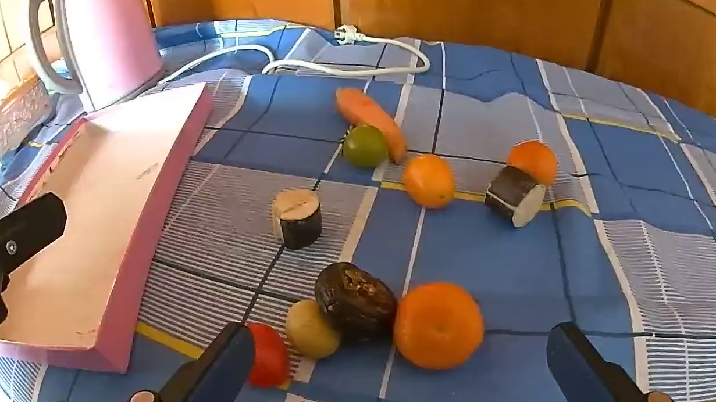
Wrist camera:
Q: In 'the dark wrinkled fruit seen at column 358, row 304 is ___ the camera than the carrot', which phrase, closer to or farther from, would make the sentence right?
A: Closer to
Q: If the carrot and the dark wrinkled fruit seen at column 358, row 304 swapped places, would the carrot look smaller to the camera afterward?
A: No
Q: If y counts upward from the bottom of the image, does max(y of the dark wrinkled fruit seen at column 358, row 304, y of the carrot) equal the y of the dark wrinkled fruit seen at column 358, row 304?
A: No
